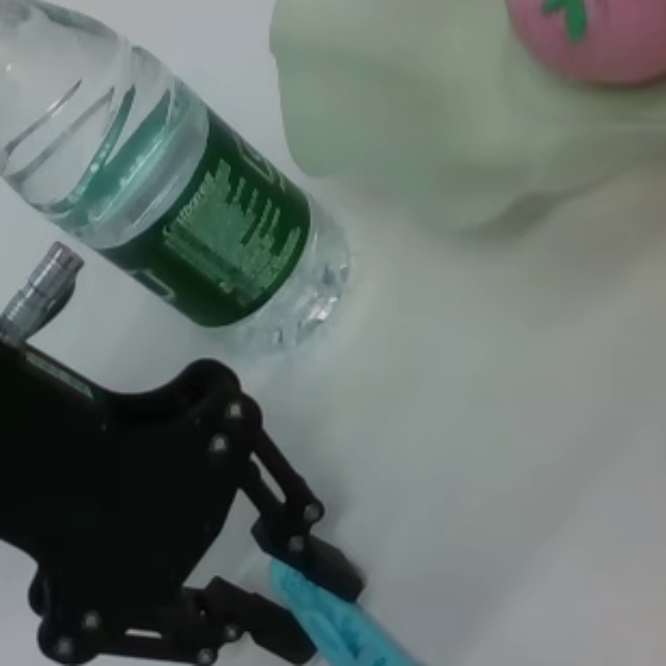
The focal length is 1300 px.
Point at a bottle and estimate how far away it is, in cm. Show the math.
Position in the image: (80, 119)
Edge pixels: (42, 213), (170, 72)
Size in the image = √((170 - 42)² + (213 - 72)²) = 190 px
Physical size ≈ 5.7 cm
Depth = focal length · physical size / size in the image = 1300 · 5.7 / 190 = 39.0 cm
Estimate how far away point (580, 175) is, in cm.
38.4
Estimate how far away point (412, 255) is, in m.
0.438
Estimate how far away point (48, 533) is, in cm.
31.6
